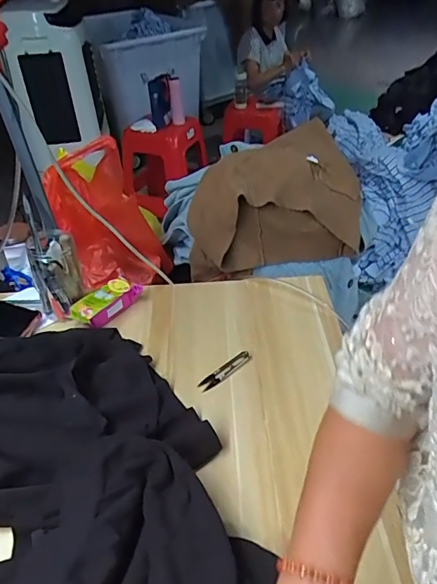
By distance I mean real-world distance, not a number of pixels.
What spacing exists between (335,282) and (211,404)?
1.653ft

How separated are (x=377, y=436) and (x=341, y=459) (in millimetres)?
36

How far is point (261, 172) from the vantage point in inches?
37.15

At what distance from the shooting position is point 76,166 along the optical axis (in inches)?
38.29

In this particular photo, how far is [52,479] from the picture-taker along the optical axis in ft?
1.865

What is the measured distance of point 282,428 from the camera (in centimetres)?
66.8

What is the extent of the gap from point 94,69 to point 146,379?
2.143 meters

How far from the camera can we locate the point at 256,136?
2.828 meters

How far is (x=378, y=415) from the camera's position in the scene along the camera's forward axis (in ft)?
1.253

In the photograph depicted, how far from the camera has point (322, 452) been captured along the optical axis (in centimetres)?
39.6

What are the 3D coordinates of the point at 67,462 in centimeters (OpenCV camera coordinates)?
(-19.0, 21.5, 58.1)

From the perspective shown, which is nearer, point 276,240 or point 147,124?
point 276,240

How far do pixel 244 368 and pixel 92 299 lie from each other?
11.97 inches

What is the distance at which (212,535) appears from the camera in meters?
0.510

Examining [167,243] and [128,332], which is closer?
[128,332]

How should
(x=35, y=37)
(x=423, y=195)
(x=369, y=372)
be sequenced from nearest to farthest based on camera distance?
(x=369, y=372) → (x=35, y=37) → (x=423, y=195)

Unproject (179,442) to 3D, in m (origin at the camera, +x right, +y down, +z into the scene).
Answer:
(-0.053, 0.205, 0.627)

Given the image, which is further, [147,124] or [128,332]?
[147,124]

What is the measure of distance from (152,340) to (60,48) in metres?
1.611

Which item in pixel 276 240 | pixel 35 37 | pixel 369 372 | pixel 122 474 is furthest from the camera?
pixel 35 37

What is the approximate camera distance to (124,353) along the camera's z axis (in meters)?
0.763

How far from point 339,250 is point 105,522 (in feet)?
2.333

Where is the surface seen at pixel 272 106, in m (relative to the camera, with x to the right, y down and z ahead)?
(0.300, -1.019, 2.537)
